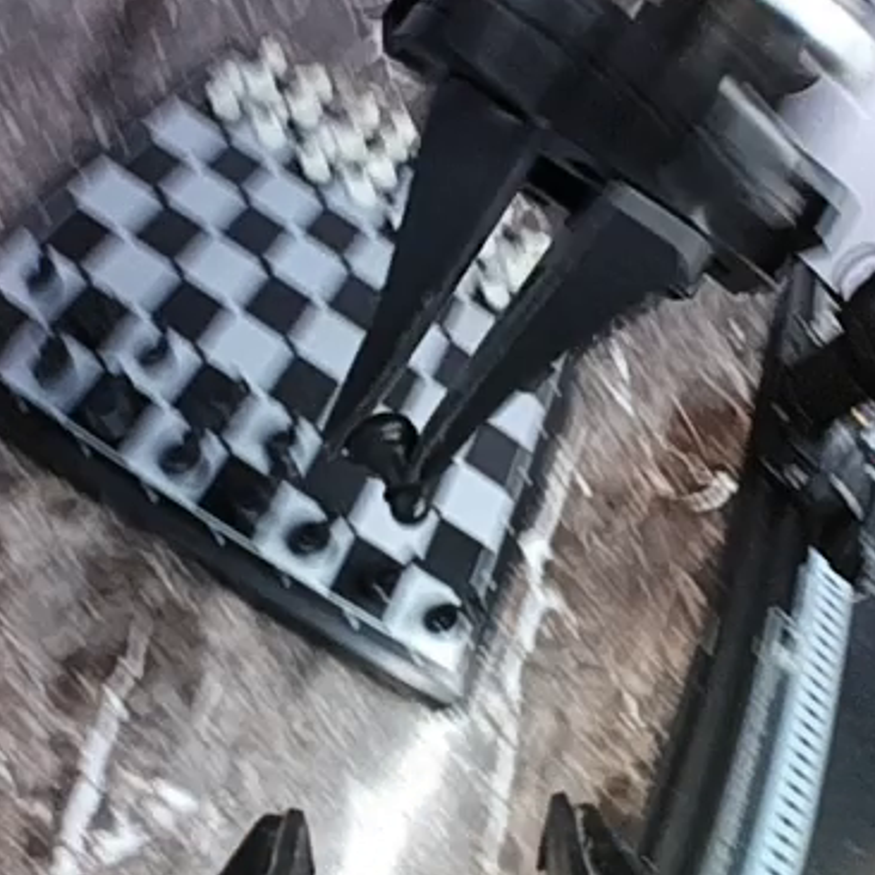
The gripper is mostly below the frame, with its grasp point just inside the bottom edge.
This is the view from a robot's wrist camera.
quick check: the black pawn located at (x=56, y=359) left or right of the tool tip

left

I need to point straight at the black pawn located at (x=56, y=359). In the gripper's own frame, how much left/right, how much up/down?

15 cm to the left; 2 cm down

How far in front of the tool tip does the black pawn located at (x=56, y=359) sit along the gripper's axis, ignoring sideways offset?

about 23 cm

